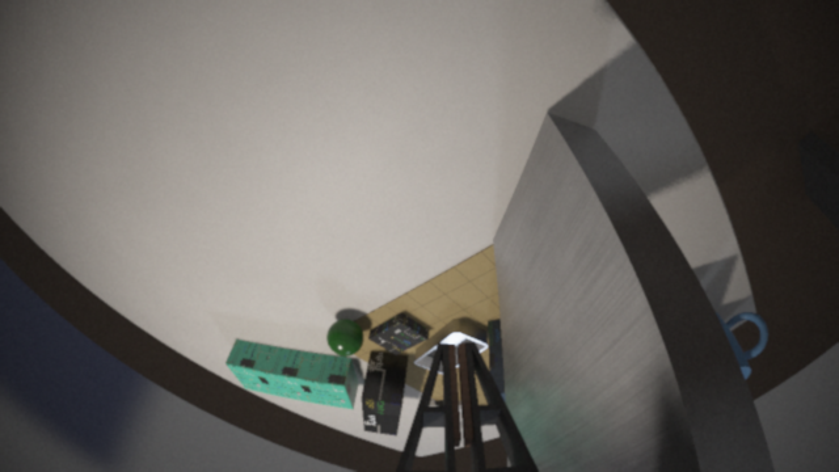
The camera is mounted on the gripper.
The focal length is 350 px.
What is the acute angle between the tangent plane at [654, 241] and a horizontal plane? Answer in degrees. 90
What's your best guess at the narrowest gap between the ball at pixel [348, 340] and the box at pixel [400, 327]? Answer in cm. 0.6
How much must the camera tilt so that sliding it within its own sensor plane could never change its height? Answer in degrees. 40
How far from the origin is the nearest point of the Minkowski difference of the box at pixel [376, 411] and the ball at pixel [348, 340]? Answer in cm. 3.6
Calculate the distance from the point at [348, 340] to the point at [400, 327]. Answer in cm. 5.5
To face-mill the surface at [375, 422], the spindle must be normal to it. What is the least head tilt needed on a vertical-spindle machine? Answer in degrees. 0
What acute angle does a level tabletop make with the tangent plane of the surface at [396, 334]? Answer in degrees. 0
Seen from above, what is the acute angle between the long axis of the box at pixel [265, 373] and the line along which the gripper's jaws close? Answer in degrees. 2
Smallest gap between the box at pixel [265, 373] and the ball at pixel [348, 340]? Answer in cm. 6.0
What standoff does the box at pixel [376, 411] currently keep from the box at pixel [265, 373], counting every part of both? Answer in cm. 1.8
